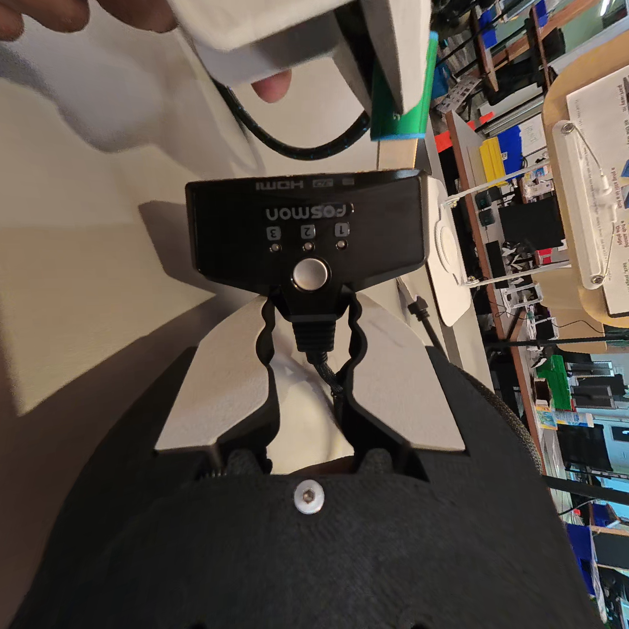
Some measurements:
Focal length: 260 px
- How far away from the viewer does the clipboard at (595,187) sit?
- 0.329 m.
- Please report the distance between the lens and the green plug at (417,123).
- 0.090 m.
- At what distance from the camera does the surface at (567,143) appear?
- 0.318 m.
